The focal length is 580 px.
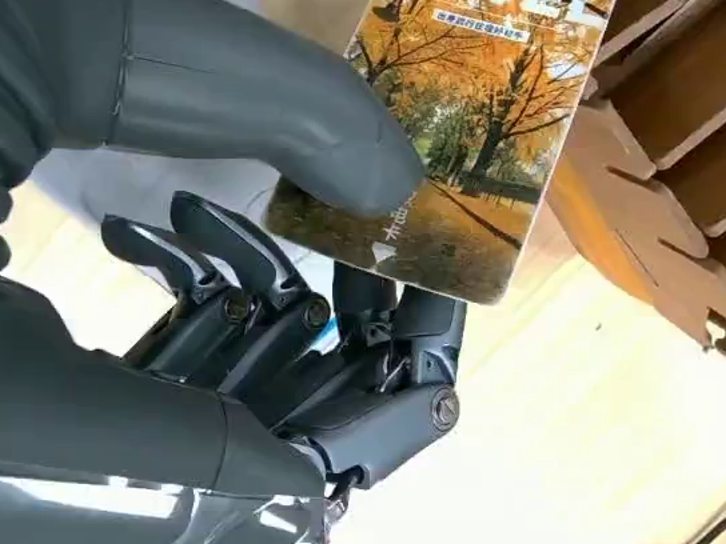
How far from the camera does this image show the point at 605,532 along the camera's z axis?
353 mm

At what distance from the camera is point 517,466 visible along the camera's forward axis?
0.310 meters

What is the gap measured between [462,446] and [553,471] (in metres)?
0.068

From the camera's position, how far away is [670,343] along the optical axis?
1.015 feet

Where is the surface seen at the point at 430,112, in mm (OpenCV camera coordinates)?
(15, -36, 130)

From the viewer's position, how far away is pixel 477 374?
0.279 m

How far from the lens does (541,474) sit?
318mm

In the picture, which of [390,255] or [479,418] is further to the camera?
[479,418]

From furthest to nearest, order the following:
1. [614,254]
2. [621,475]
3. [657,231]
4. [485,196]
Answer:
[621,475], [614,254], [657,231], [485,196]

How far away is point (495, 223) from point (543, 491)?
25.4 centimetres

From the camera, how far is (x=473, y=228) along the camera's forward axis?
0.124m

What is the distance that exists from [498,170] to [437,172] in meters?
0.013

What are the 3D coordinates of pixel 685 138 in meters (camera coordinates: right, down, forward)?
(0.083, -0.035, 0.142)

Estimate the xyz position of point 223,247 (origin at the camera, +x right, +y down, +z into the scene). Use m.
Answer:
(-0.035, -0.006, 0.149)

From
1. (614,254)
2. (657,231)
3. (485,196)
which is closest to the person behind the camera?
(485,196)

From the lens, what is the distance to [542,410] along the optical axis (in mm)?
301

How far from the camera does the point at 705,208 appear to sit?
5.85 inches

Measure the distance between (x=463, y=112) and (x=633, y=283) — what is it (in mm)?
129

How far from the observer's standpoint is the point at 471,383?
0.280 m

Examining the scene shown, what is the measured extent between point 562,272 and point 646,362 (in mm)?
86

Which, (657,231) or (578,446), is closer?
(657,231)

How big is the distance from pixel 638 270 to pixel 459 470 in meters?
0.152

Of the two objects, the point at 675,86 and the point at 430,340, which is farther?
the point at 675,86
